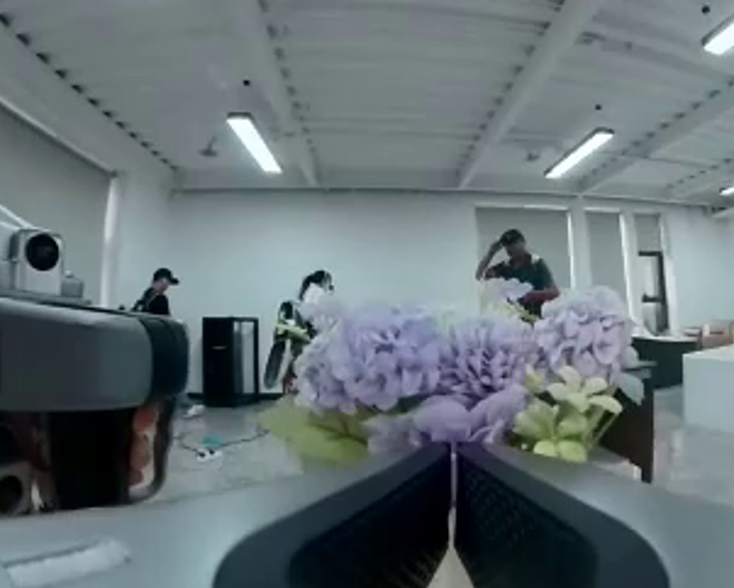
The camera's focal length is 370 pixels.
- how far behind the spot at pixel (x=184, y=69), depth-wise, is the spot at pixel (x=381, y=247), in metres? No need to be exact.
= 2.3
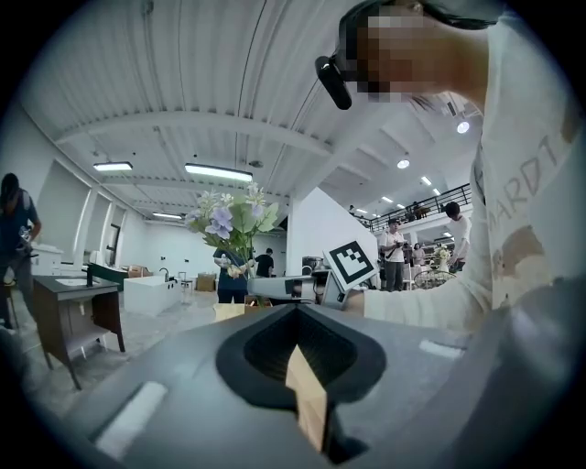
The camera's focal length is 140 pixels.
- how far behind the spot at pixel (x=293, y=186), depth-wise, is the spot at pixel (x=325, y=219), in metres? No need to be exact.
= 1.2
